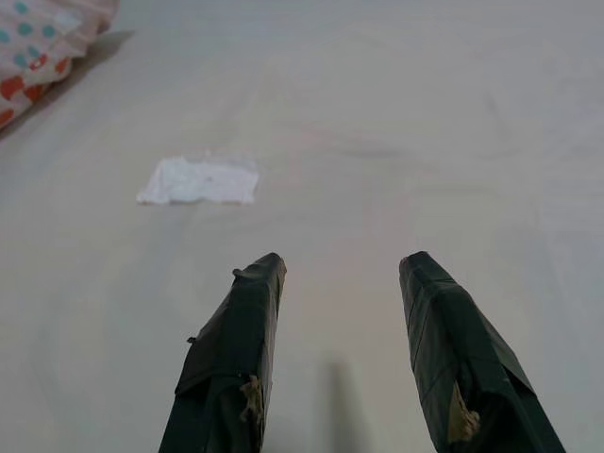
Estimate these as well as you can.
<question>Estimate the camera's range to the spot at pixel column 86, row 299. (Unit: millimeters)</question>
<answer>241mm.</answer>
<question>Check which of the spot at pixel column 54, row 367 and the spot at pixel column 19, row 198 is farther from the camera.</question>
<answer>The spot at pixel column 19, row 198.</answer>
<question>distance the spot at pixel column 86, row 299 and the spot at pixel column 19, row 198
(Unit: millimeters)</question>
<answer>148mm.</answer>
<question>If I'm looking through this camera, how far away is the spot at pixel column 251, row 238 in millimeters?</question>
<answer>269mm.</answer>
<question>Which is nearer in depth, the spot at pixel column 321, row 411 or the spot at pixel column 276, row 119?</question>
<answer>The spot at pixel column 321, row 411.</answer>
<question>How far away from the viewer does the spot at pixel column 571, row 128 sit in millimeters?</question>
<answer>338mm.</answer>
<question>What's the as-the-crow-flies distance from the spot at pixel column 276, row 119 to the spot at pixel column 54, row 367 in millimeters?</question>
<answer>275mm.</answer>
